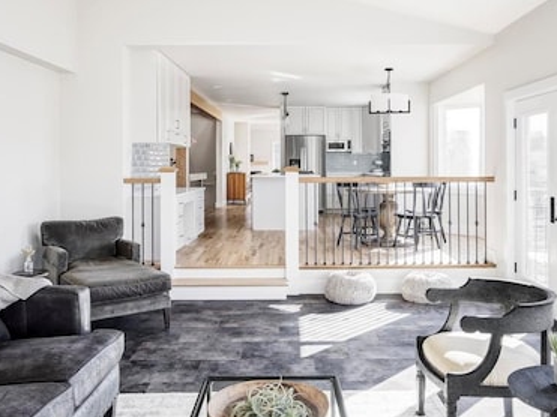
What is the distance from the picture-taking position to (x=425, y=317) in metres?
4.57

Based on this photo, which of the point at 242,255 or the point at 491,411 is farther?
the point at 242,255

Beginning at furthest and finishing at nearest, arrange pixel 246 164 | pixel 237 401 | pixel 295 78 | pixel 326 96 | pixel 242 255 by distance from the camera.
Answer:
pixel 246 164, pixel 326 96, pixel 295 78, pixel 242 255, pixel 237 401

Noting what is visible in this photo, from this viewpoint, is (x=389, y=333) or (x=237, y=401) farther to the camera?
(x=389, y=333)

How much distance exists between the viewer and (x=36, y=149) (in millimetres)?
5112

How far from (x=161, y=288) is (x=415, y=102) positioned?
584cm

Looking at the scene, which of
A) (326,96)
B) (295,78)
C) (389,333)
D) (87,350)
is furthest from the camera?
(326,96)

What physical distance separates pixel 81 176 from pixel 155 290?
2.02 m

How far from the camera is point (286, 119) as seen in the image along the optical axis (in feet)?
35.4

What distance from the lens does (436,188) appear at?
6547 millimetres

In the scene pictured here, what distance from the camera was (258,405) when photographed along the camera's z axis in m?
1.87

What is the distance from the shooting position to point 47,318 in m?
2.91

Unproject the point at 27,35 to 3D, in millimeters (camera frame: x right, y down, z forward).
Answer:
(-2218, -1541, 4551)

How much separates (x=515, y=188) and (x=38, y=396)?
469 cm

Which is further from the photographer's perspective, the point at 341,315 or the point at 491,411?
the point at 341,315

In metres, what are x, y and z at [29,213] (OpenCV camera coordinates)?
(-2.40, 0.05, 5.01)

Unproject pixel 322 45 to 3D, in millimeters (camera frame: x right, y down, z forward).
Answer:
(496, -1846, 5706)

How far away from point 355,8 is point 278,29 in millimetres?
859

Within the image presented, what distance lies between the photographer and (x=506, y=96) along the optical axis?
5.16 m

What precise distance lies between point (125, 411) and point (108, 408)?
0.21 meters

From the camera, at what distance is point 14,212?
4754mm

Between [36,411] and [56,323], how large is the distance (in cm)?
96

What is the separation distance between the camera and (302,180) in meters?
5.58
